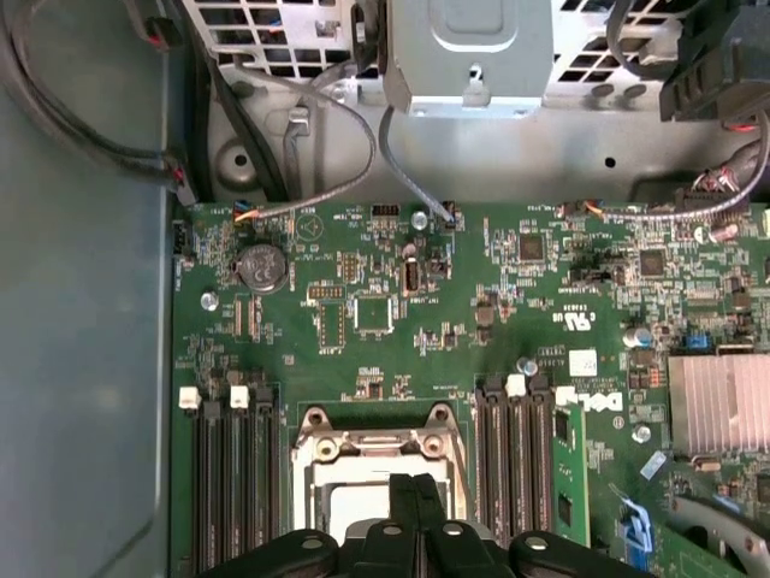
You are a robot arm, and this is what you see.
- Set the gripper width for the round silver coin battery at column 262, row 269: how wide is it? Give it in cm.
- around 2.3 centimetres
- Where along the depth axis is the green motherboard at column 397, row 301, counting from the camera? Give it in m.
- around 0.216 metres
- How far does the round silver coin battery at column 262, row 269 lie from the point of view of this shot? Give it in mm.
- around 207 millimetres
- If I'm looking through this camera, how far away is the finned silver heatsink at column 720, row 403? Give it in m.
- around 0.208 metres
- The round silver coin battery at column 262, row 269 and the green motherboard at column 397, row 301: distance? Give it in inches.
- around 2.4 inches
